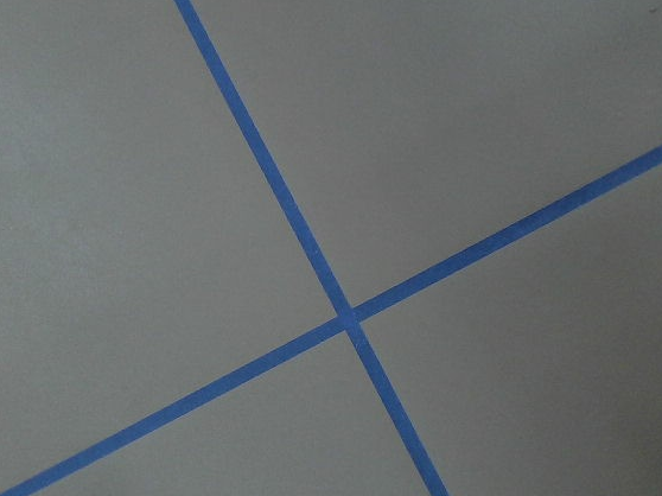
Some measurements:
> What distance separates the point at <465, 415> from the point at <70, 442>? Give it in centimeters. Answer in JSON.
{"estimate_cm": 26.6}
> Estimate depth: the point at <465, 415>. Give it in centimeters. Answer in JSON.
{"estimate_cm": 34.7}
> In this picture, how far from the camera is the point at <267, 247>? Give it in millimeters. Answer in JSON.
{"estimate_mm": 368}
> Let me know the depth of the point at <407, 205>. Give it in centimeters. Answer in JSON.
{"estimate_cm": 35.8}
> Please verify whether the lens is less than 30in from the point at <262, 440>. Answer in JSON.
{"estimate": true}
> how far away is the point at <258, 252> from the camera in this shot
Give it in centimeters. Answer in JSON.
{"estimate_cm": 36.9}
